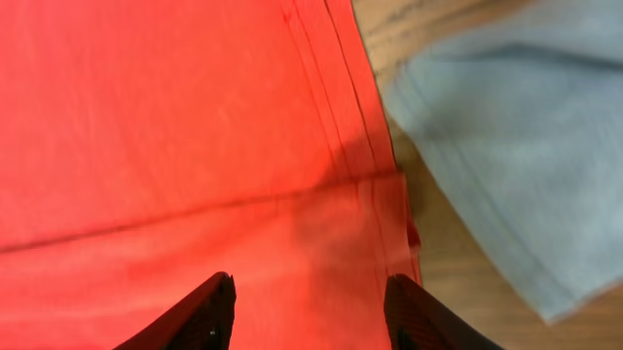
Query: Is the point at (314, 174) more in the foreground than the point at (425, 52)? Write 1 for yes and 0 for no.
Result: 0
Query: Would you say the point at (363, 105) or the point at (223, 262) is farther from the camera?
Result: the point at (223, 262)
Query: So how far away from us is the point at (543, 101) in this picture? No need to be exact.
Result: 12 cm
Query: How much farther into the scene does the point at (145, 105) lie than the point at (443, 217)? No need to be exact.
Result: 3 cm
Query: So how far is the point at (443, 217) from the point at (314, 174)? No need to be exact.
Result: 6 cm
